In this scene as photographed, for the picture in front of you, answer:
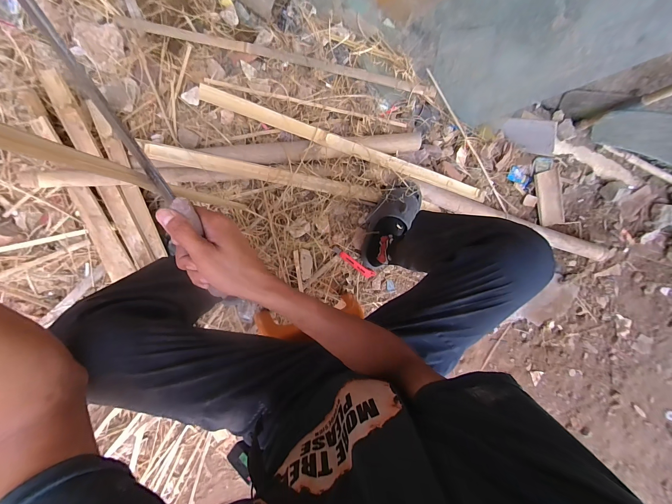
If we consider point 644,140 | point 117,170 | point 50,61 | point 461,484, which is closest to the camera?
point 461,484

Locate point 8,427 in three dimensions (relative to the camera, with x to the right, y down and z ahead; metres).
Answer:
(-0.269, 0.144, 0.231)

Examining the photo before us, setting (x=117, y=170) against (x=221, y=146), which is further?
(x=221, y=146)

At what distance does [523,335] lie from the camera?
1027 mm

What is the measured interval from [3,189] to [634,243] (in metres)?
2.01

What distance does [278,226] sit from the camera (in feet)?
2.83

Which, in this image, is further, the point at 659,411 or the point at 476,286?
the point at 659,411

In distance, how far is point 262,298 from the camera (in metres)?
0.32

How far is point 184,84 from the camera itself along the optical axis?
79.6cm

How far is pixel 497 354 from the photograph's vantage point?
102.3 centimetres

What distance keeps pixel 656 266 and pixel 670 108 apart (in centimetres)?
64.3

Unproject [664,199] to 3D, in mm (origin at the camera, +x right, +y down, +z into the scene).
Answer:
(1186, -190, 1020)

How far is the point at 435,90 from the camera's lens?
2.926 ft

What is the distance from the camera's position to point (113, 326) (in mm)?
344

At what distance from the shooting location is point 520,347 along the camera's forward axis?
1.04m

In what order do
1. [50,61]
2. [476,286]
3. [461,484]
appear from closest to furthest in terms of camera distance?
[461,484], [476,286], [50,61]

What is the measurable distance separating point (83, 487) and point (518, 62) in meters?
1.14

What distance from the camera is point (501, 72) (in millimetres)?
812

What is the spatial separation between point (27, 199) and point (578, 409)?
6.259 feet

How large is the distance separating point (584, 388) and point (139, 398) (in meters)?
1.44

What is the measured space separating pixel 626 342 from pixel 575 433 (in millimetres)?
404

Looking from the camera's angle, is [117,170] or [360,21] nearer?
[117,170]

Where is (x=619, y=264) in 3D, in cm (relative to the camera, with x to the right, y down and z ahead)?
(108.2, 4.6, 107.6)
